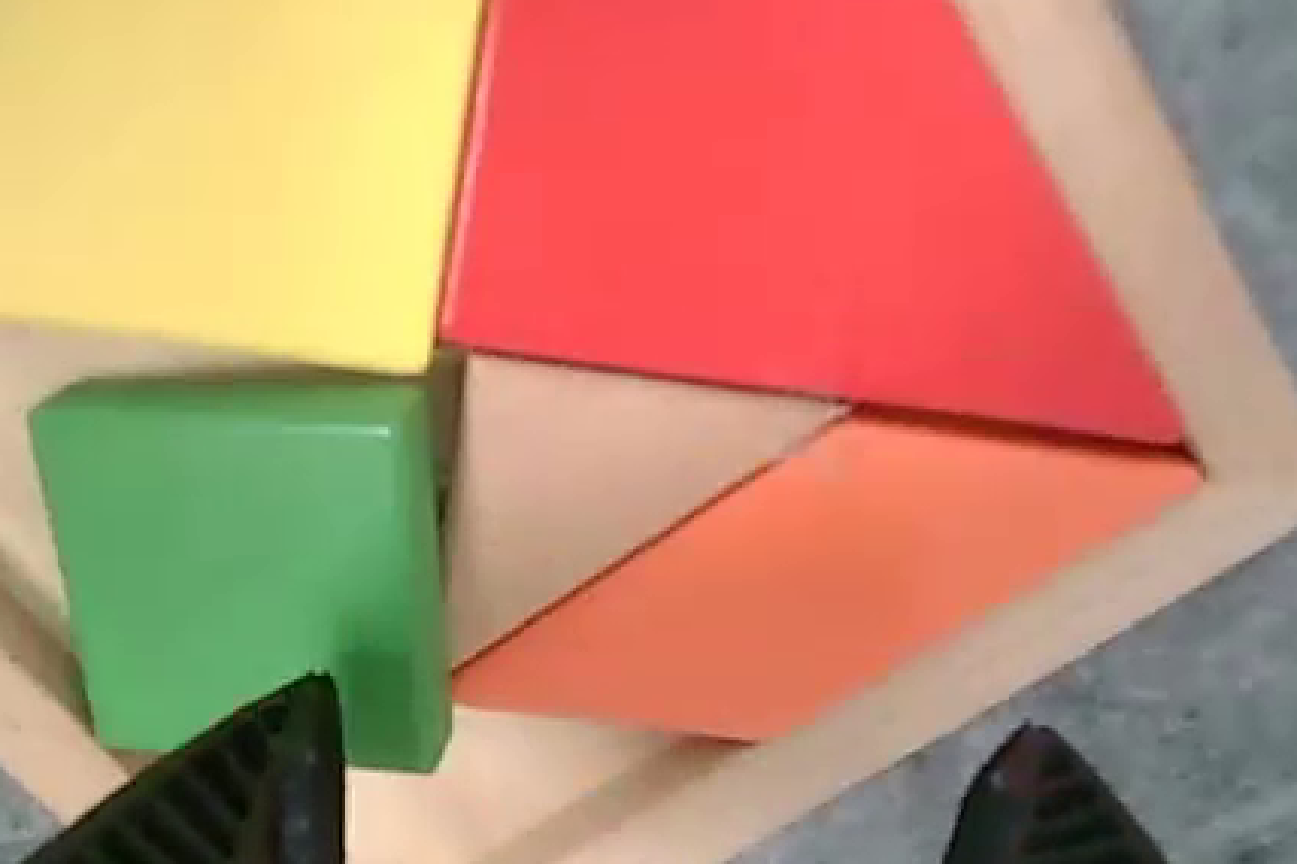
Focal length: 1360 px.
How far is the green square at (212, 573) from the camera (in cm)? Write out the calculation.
Actual size ≈ 3.7 cm
Opposite edges: (61, 577), (443, 569)
Size in the image = √((443 - 61)² + (577 - 569)²) = 382 px
Distance from the camera = focal length × actual size / size in the image = 1360 × 3.7 / 382 = 13.2 cm
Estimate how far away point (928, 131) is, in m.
0.12
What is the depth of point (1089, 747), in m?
0.15
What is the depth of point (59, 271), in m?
0.12
